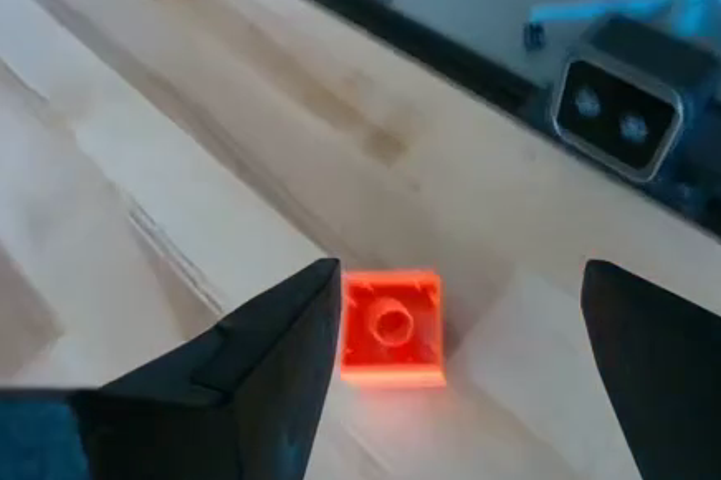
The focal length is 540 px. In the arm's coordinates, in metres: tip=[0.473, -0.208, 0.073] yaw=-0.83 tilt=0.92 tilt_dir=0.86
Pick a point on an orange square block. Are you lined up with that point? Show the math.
Orange square block: at (392, 298)
Going straight down, the gripper lands at: (493, 377)
Offset right in the picture: about -0.029 m
Offset up in the picture: about 0.021 m
Picture right, in the arm's axes = (cos(yaw), sin(yaw)) = (cos(-0.83), sin(-0.83)) = (0.675, -0.738)
Picture up, in the arm's axes = (-sin(yaw), cos(yaw)) = (0.738, 0.675)
Move = offset right * picture right + offset up * picture up = -0.029 * (0.675, -0.738) + 0.021 * (0.738, 0.675) = (-0.004, 0.036) m
Goal = tip + move = (0.473, -0.208) + (-0.004, 0.036) = (0.469, -0.172) m
Distance to move = sqrt((-0.004)^2 + 0.036^2) = 0.036 m
Lined up (within 0.02 m)? 0.036 >= 0.02, so no
